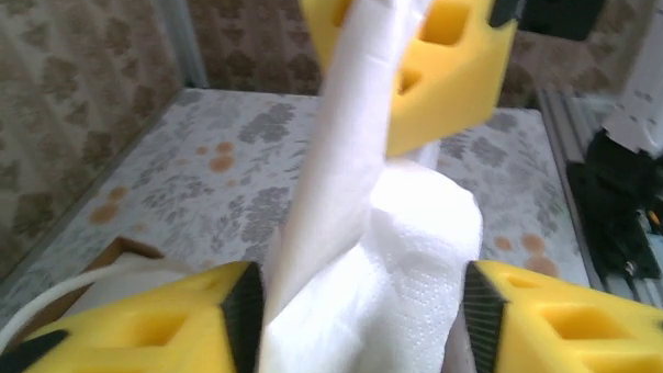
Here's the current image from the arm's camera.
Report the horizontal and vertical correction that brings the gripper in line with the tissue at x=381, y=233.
right by 0.2 in, then up by 0.4 in
